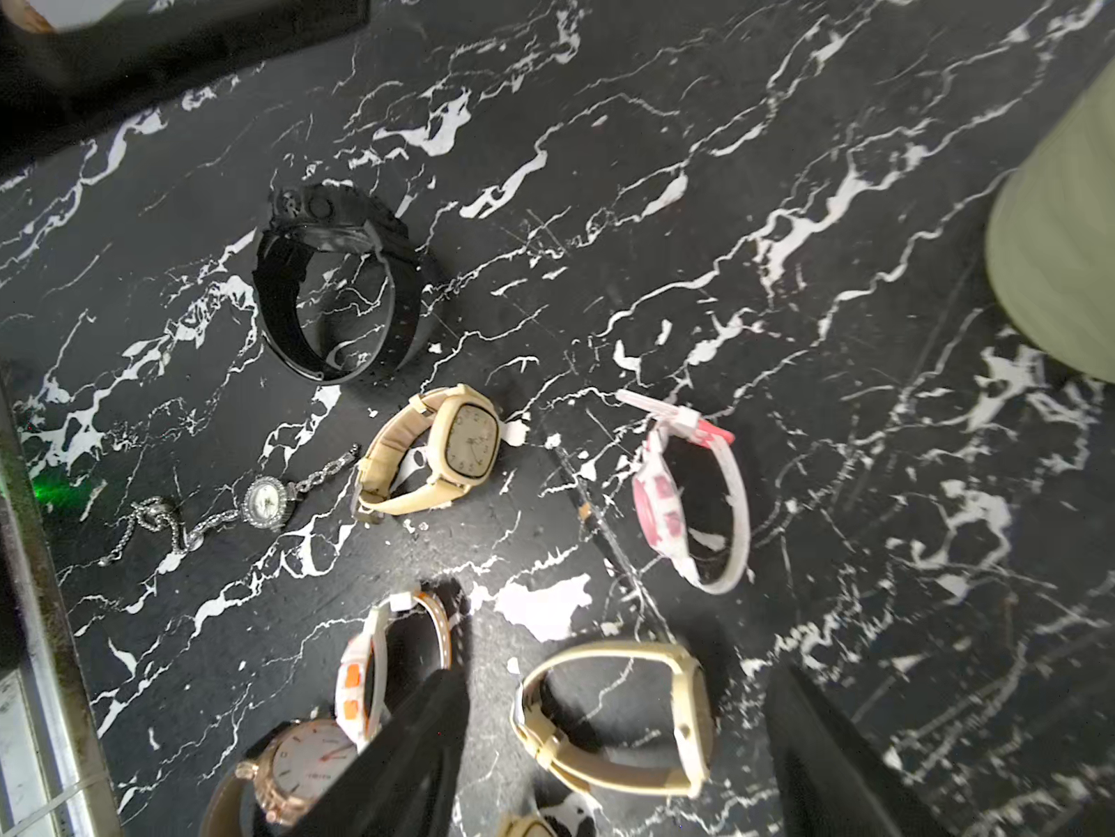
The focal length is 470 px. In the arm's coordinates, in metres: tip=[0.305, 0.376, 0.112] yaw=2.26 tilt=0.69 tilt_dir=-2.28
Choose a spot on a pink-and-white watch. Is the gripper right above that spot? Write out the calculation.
Pink-and-white watch: pixel (693, 492)
Where the gripper would land: (669, 611)
Gap right in the picture ≈ 0.011 m
Gap up in the picture ≈ 0.045 m
Picture right, in the arm's axes = (cos(yaw), sin(yaw)) = (cos(2.26), sin(2.26)) = (-0.636, 0.772)
Picture up, in the arm's axes = (-sin(yaw), cos(yaw)) = (-0.772, -0.636)
Move = gap right × picture right + gap up × picture up = 0.011 × (-0.636, 0.772) + 0.045 × (-0.772, -0.636) = (-0.042, -0.020) m
Target = tip + move = (0.305, 0.376) + (-0.042, -0.020) = (0.263, 0.356) m
Distance to move = √((-0.042)² + (-0.020)²) = 0.047 m
Lined up (within 0.02 m)? 0.047 ≥ 0.02, so no
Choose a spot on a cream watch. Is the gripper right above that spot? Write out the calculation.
Cream watch: pixel (612, 716)
Where the gripper would land: (669, 611)
Gap right in the picture ≈ -0.024 m
Gap up in the picture ≈ -0.039 m
Picture right, in the arm's axes = (cos(yaw), sin(yaw)) = (cos(2.26), sin(2.26)) = (-0.636, 0.772)
Picture up, in the arm's axes = (-sin(yaw), cos(yaw)) = (-0.772, -0.636)
Move = gap right × picture right + gap up × picture up = -0.024 × (-0.636, 0.772) + (-0.039) × (-0.772, -0.636) = (0.045, 0.006) m
Target = tip + move = (0.305, 0.376) + (0.045, 0.006) = (0.350, 0.382) m
Distance to move = √(0.045² + 0.006²) = 0.045 m
Lined up (within 0.02 m)? 0.045 ≥ 0.02, so no
